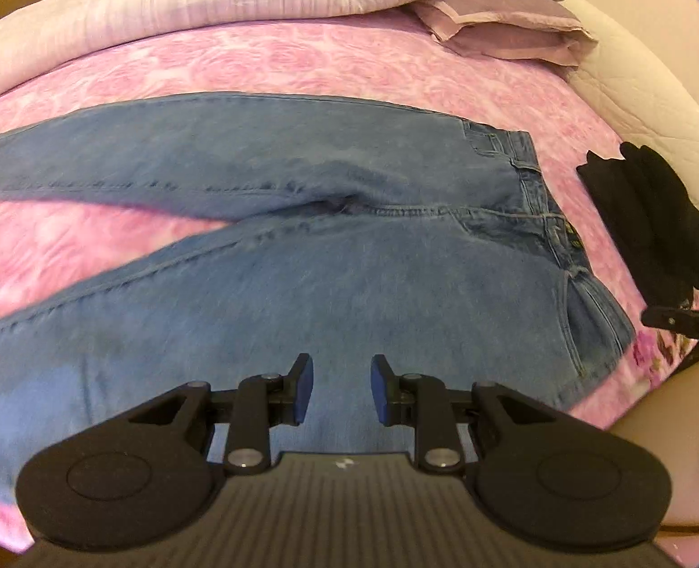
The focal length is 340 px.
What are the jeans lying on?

The jeans are lying on the pink patterned bedspread.

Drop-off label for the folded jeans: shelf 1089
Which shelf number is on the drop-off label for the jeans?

The label says shelf 1089.

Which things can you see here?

I can see blue jeans, a pink patterned bedspread, a rolled pale quilt, dusky pink cushions or folded fabric, a black cloth-like item and a black two-fingered gripper.

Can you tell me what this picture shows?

A black robotic gripper is held over a pair of blue jeans spread out on a bed with a pink patterned cover, with some bedding and a black item around the edges.

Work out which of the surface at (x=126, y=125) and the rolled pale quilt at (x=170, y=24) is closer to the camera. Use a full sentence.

In the comparison between the surface at (x=126, y=125) and the rolled pale quilt at (x=170, y=24), the closer to the camera is the surface at (x=126, y=125).

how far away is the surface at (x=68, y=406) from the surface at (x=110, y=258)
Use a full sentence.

From the surface at (x=110, y=258) to the surface at (x=68, y=406) it is 0.140 metres.

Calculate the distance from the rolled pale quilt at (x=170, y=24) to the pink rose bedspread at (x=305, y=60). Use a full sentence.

The 3D distance between the rolled pale quilt at (x=170, y=24) and the pink rose bedspread at (x=305, y=60) comes to 0.314 metres.

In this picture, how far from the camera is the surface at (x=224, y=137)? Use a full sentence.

The range from the camera to the surface at (x=224, y=137) is 0.345 metres.

